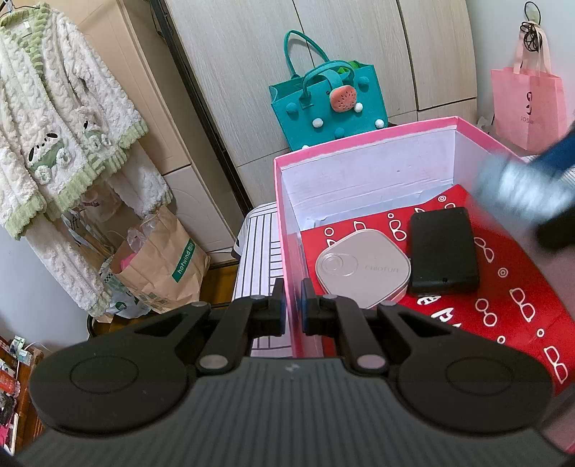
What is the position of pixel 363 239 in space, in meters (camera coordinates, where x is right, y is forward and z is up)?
(0.066, 0.238, -0.016)

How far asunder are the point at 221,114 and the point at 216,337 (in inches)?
32.40

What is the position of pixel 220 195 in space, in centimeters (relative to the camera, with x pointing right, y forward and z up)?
(-31.0, 112.9, 11.5)

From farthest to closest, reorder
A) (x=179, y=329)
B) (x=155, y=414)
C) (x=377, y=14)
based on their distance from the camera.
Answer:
1. (x=377, y=14)
2. (x=179, y=329)
3. (x=155, y=414)

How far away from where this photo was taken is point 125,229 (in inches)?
40.66

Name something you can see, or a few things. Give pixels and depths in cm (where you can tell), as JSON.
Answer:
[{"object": "pink tote", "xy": [526, 108]}, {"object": "teal felt bag", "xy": [327, 108], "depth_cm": 64.8}, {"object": "fleece garment", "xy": [60, 119]}, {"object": "pink box", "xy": [363, 138], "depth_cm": 24.5}, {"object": "beige square gadget", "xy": [363, 268], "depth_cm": 21.8}, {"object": "black rectangular case", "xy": [444, 252], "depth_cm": 20.7}]

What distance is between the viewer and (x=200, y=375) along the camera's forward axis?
5.5 cm

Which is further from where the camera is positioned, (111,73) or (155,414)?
(111,73)

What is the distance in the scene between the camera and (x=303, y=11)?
620 millimetres

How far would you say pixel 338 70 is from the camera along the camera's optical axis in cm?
64.1

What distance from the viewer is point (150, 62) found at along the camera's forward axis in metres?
0.730

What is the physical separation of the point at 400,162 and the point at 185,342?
0.859 feet

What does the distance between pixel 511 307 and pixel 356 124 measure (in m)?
0.639

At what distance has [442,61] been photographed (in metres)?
0.759

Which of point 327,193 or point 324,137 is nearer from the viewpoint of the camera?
point 327,193

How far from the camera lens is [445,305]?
0.186 metres

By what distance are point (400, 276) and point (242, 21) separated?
787mm

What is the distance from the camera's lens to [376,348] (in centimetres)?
6.4
